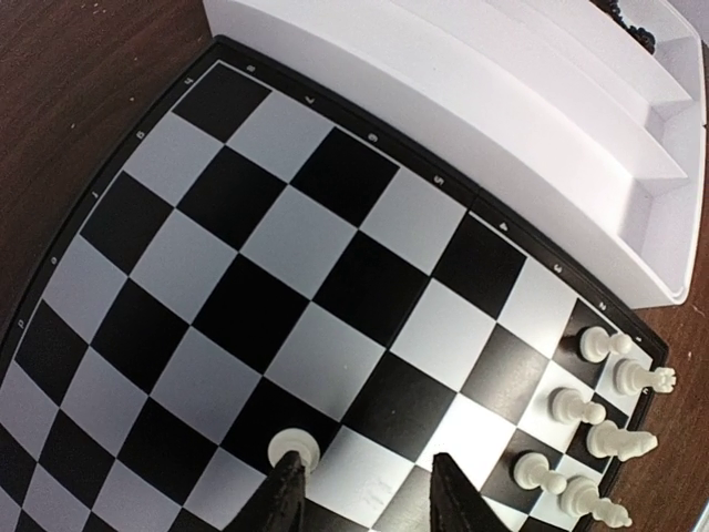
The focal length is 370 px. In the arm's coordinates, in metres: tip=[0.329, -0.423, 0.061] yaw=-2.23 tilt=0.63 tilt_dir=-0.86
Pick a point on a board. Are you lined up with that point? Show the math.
Board: pixel (269, 266)
Going straight down, the gripper lands at: (354, 441)
Error right in the picture ~ -0.032 m
Error up in the picture ~ 0.063 m
Picture right, in the arm's axes = (cos(yaw), sin(yaw)) = (cos(-2.23), sin(-2.23)) = (-0.612, -0.790)
Picture up, in the arm's axes = (-sin(yaw), cos(yaw)) = (0.790, -0.612)
Move = error right * picture right + error up * picture up = -0.032 * (-0.612, -0.790) + 0.063 * (0.790, -0.612) = (0.069, -0.013) m
Target = tip + move = (0.329, -0.423) + (0.069, -0.013) = (0.398, -0.436) m
Distance to move = sqrt(0.069**2 + (-0.013)**2) = 0.070 m
Lined up (within 0.02 m)? 0.070 >= 0.02, so no
